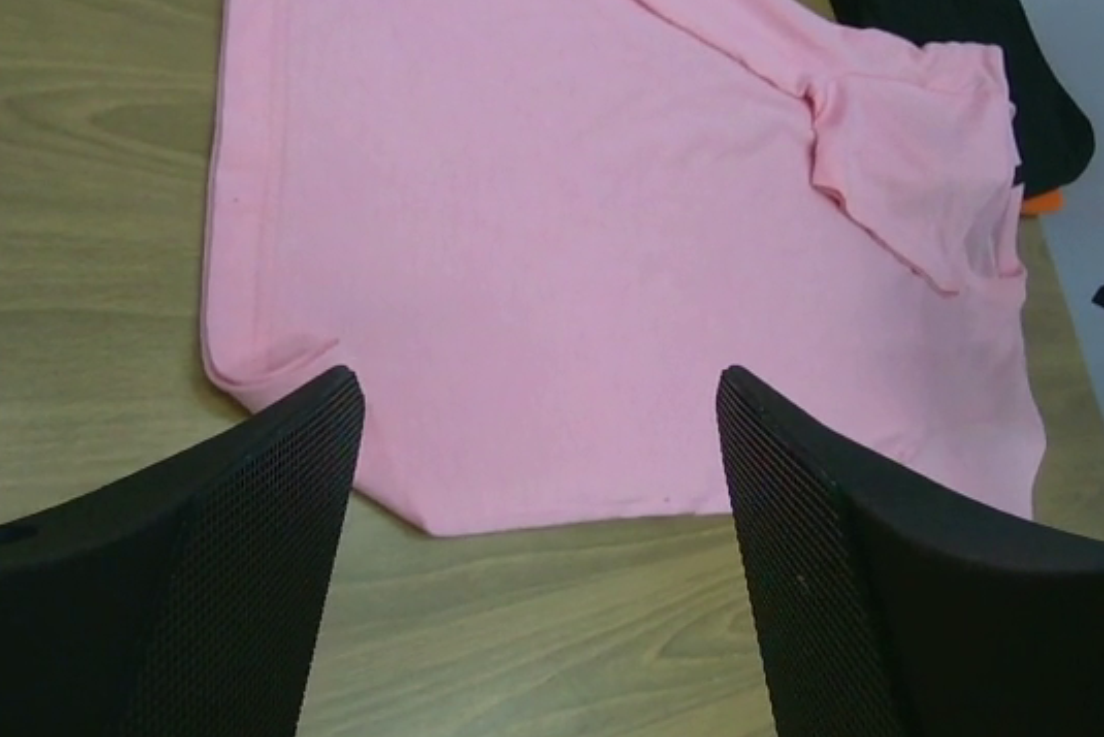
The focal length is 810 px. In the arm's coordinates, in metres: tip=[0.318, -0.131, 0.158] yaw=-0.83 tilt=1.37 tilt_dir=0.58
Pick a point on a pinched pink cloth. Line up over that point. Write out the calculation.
Pinched pink cloth: pixel (547, 172)
Spot straight below the gripper: (265, 492)
Error right in the image ≈ 0.108 m
Error up in the image ≈ 0.158 m
Image right, in the arm's axes = (cos(yaw), sin(yaw)) = (cos(-0.83), sin(-0.83)) = (0.675, -0.738)
Image up, in the arm's axes = (-sin(yaw), cos(yaw)) = (0.738, 0.675)
Move = error right × image right + error up × image up = 0.108 × (0.675, -0.738) + 0.158 × (0.738, 0.675) = (0.190, 0.027) m
New position = tip + move = (0.318, -0.131) + (0.190, 0.027) = (0.508, -0.104) m
Length of the move = √(0.190² + 0.027²) = 0.192 m
Lined up before the move (within 0.02 m)? 0.192 ≥ 0.02, so no
